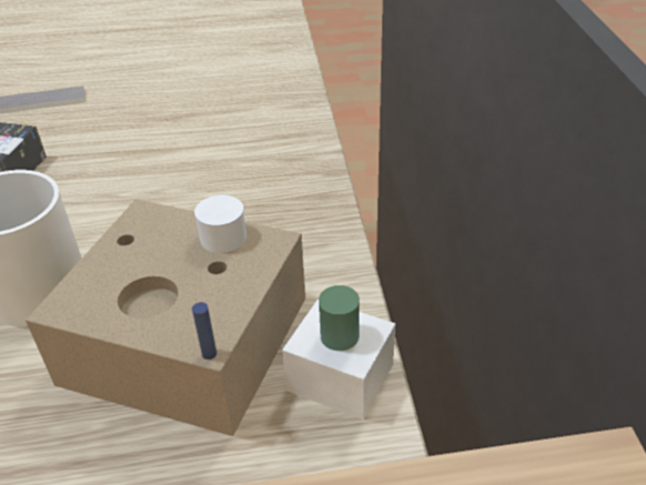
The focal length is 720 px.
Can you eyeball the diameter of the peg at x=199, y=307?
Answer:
0.010m.
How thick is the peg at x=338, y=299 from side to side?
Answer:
0.028m.
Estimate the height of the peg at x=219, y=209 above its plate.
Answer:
0.027m.
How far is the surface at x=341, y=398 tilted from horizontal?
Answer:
90 degrees.
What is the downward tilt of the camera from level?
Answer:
40 degrees.
